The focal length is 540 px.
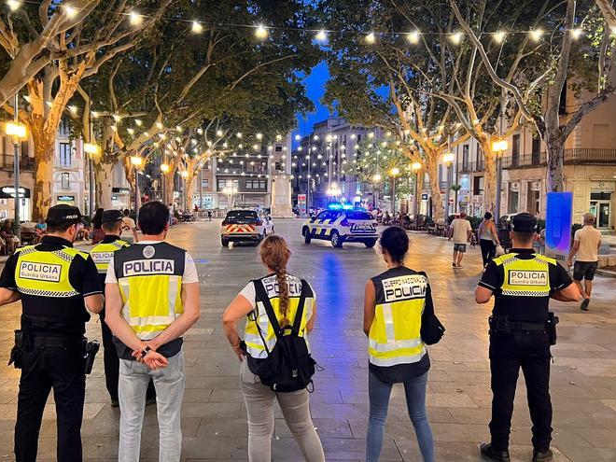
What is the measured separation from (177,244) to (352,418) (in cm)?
1999

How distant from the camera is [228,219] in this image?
2326 cm

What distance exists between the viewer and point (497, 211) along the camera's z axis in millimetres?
26330

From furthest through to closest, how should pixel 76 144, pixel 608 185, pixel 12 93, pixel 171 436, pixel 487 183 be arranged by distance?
pixel 76 144, pixel 608 185, pixel 487 183, pixel 12 93, pixel 171 436

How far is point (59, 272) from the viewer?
3.43 meters

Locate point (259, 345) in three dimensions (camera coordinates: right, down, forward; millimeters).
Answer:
(-291, 690, 3253)

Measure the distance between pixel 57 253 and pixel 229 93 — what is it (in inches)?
1032

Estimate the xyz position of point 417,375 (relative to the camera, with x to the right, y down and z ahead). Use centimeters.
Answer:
(72, 95, 364)

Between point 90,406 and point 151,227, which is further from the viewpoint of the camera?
point 90,406

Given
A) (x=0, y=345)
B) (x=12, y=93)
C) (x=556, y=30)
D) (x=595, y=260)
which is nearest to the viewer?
(x=0, y=345)

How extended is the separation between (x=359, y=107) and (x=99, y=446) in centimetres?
2882

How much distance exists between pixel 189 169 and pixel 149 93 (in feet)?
75.0

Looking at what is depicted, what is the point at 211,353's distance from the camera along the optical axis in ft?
22.4

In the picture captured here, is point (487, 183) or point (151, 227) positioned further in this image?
point (487, 183)

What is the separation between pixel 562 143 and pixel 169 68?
2199 cm

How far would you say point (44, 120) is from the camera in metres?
20.4

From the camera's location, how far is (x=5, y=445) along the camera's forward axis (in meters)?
4.10

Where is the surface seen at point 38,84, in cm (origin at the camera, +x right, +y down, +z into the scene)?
(-1047, -570, 2043)

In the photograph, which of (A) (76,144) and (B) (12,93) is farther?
(A) (76,144)

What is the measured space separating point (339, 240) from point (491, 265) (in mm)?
18508

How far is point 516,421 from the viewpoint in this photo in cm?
498

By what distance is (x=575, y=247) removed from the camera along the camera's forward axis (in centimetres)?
1017

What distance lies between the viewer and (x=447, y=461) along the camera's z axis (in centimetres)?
413
